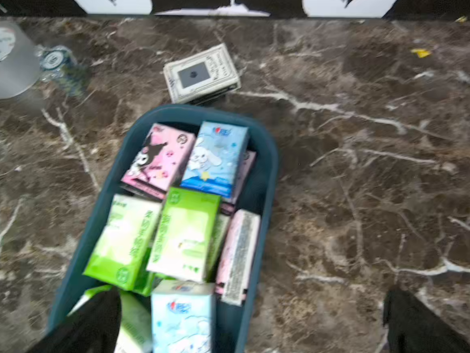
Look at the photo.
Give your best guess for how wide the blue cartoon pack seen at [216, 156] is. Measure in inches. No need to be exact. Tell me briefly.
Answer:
Best guess: 2 inches.
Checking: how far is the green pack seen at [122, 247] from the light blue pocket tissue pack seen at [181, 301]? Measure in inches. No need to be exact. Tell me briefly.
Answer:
3 inches
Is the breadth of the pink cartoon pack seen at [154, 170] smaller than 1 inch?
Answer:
no
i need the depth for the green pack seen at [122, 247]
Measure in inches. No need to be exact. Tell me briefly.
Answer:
The green pack seen at [122, 247] sits about 10 inches away.
